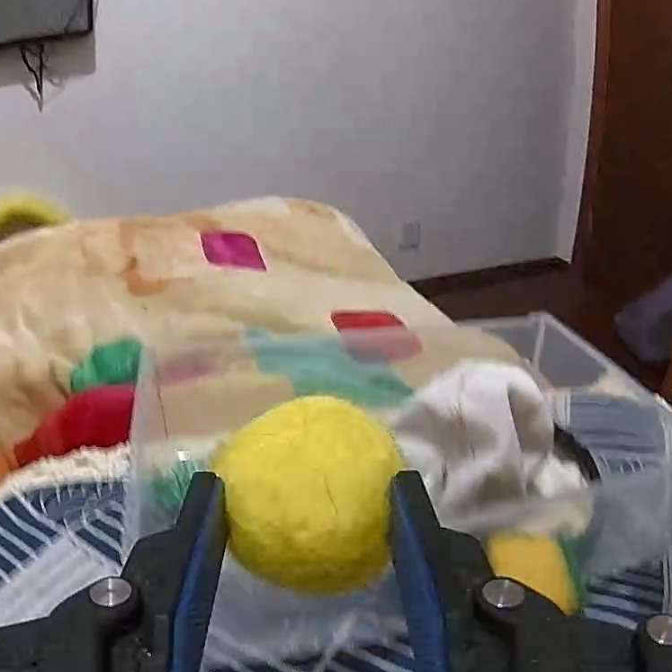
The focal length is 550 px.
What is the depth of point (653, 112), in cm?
164.0
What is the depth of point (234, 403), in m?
0.318
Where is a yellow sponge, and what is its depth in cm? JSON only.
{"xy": [306, 476], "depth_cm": 11.8}
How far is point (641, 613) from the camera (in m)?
0.209
